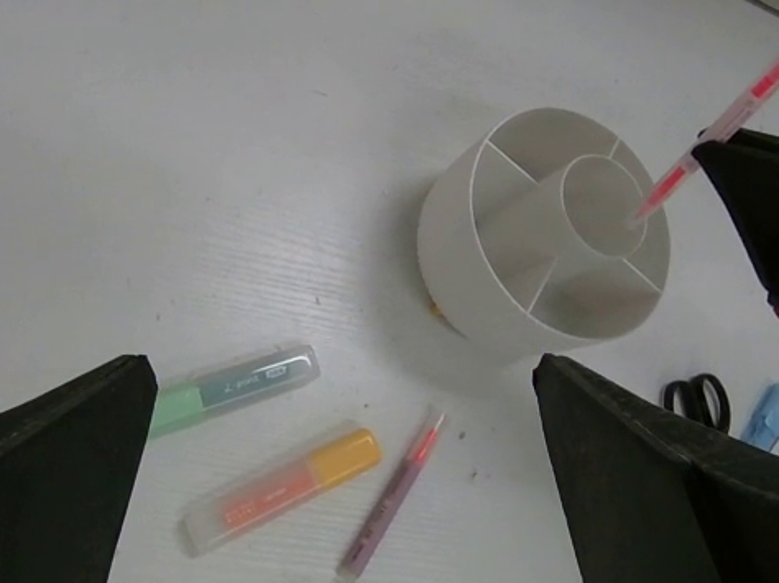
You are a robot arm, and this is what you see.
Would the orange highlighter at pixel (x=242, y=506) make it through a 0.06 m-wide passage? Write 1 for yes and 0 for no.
1
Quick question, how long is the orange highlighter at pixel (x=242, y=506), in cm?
11.8 cm.
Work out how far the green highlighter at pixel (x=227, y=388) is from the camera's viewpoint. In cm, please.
36.3 cm.
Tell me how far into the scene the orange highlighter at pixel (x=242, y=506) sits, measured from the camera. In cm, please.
35.4 cm.
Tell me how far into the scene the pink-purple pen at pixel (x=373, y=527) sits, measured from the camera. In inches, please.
15.2 in.
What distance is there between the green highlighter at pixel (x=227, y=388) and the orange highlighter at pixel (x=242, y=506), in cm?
6.6 cm.
